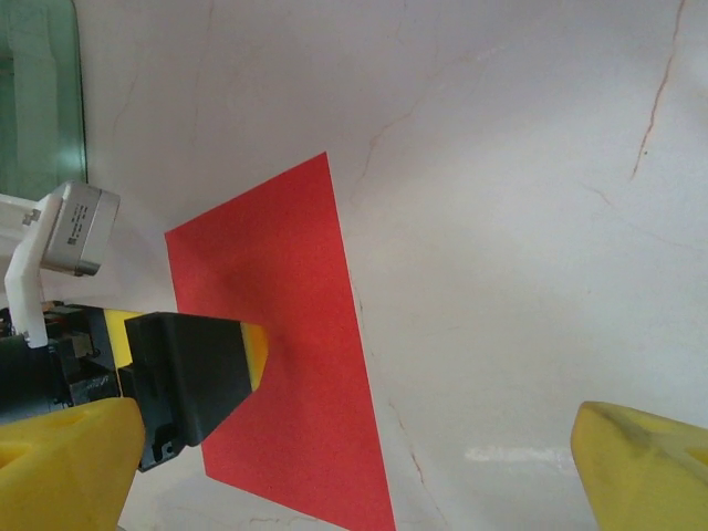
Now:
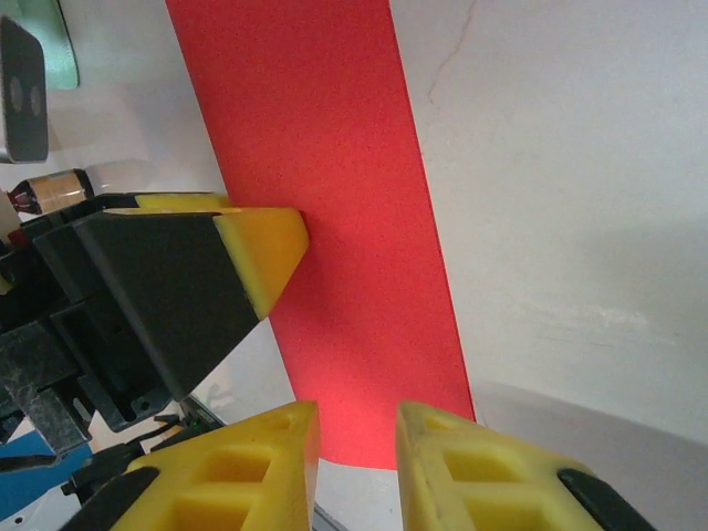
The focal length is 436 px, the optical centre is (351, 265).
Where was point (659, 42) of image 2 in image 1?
[444, 163]
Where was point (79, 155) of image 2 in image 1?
[61, 288]
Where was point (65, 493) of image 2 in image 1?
out of view
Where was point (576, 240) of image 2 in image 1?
[430, 264]
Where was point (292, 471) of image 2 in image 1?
on the gripper
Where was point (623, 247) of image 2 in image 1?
[450, 262]
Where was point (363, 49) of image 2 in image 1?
[314, 177]
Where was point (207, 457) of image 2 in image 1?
on the gripper
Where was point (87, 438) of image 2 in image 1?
moved
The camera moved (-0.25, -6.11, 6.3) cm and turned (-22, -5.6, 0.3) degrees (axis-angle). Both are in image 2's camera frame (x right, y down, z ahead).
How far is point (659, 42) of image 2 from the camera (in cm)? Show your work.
In image 1: (444, 163)
Lens distortion: small
Corrected for the turn = (444, 163) rotated by (22, 5.6, -0.3) degrees = (512, -50)
Shift in x = 512 − 659 = -147 px
Pixels from centre = 512 − 351 = 161 px
Depth = (focal length × move right − pixels from centre × move ahead) ÷ shift = (436 × (-0.25) − 161 × 6.3) ÷ (-147) = (-109 − 1014.3) ÷ (-147) = -1123.3 ÷ (-147) = 7.6 cm
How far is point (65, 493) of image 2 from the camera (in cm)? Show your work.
In image 1: out of view, so can't triangulate
Depth by eye ≈ 38.6 cm
